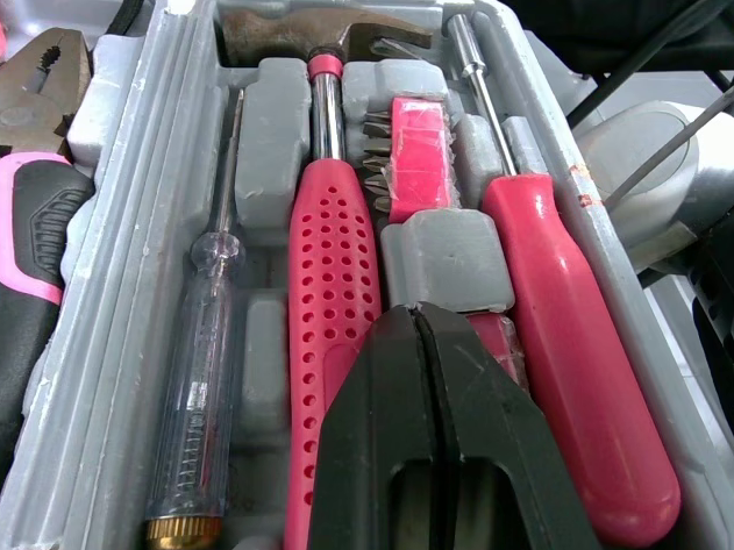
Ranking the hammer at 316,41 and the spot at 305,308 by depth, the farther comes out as the hammer at 316,41.
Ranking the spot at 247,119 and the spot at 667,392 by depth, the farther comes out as the spot at 247,119.
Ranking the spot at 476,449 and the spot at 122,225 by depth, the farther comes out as the spot at 122,225.
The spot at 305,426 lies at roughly 89 mm from the camera.
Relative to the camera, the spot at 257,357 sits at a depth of 100 mm.
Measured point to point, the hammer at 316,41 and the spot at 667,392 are 147 mm apart.
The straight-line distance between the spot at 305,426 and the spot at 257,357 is 20 mm.
